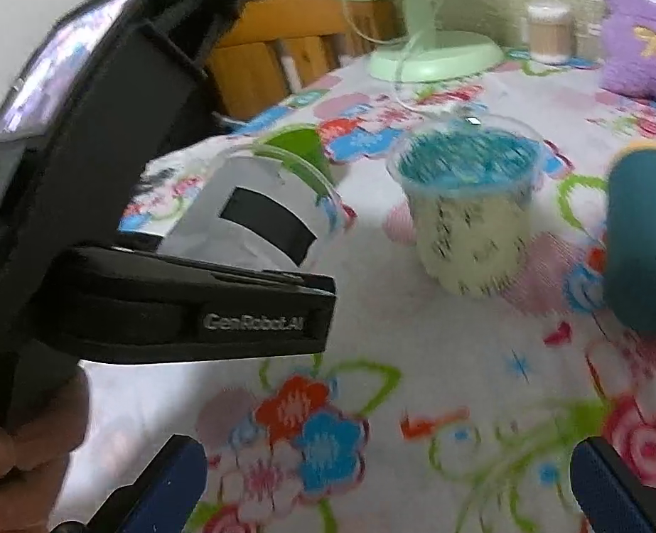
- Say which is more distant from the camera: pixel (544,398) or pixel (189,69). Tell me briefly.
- Pixel (544,398), I'd say.
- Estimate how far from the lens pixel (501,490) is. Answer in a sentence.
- It's roughly 14.8 centimetres from the lens.
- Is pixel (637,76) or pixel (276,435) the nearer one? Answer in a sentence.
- Pixel (276,435) is nearer.
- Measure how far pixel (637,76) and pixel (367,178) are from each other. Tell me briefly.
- Close to 29.5 centimetres.
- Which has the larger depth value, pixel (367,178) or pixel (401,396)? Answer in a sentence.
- The more distant is pixel (367,178).
